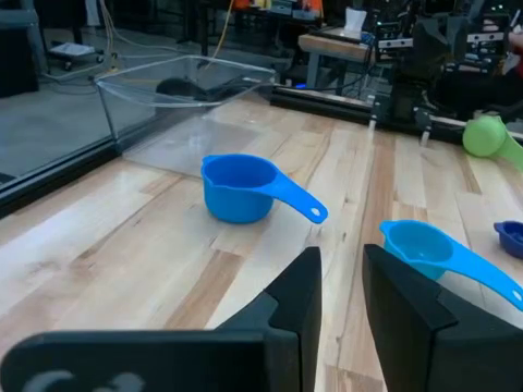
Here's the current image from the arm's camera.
Where is the blue measuring cup seen at (417, 243) left-right relative to the gripper fingers, and how far? No need to be exact.
right 10 cm

How far ahead, along the approach direction, is the blue measuring cup seen at (417, 243) from the gripper fingers? No need to be exact.
22 cm

